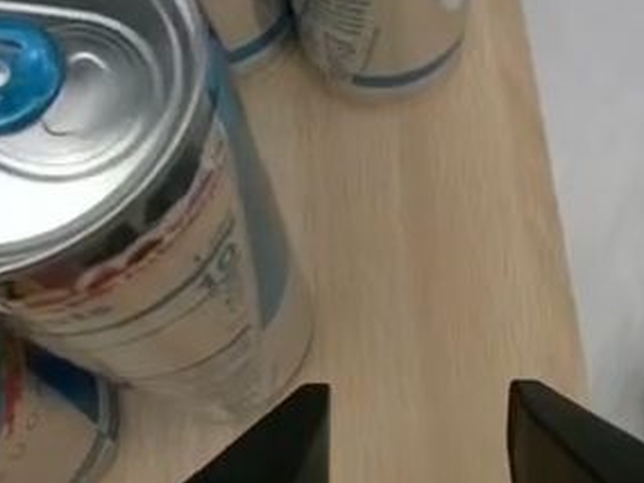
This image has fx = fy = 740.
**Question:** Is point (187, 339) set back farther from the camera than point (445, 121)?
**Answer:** No

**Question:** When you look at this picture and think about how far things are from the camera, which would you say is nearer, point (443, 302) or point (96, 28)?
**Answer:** Point (96, 28)

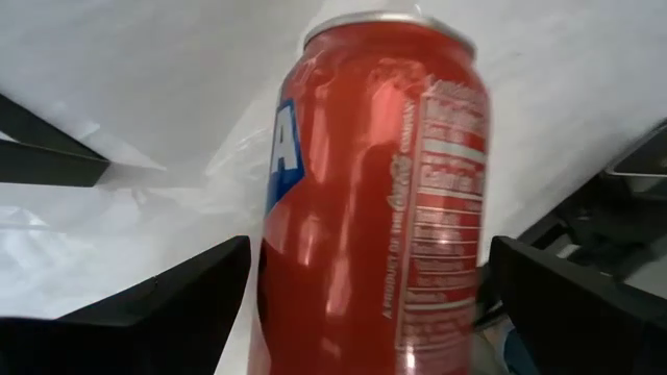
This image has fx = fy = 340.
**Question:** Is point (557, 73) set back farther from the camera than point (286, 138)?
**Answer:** Yes

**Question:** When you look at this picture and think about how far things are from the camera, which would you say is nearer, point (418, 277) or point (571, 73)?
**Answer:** Point (418, 277)

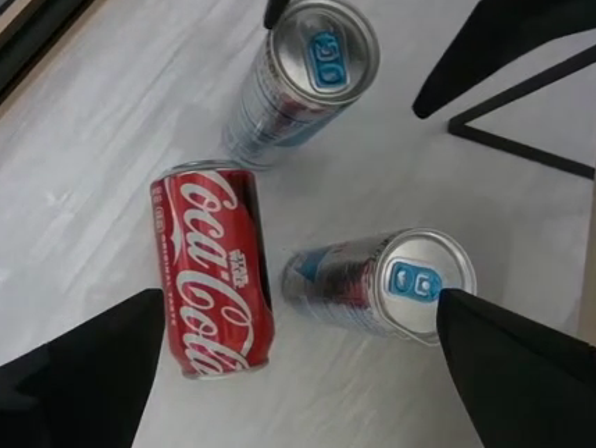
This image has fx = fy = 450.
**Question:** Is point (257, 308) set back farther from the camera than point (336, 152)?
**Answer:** No

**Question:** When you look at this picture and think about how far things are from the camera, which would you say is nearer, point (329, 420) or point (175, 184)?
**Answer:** Point (175, 184)

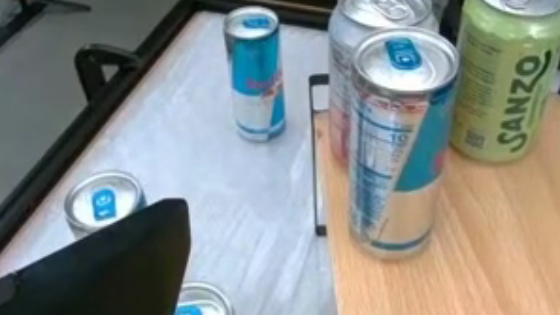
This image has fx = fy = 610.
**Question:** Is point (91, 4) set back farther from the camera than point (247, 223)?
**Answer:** Yes

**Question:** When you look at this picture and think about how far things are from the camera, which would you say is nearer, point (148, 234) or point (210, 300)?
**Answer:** Point (148, 234)

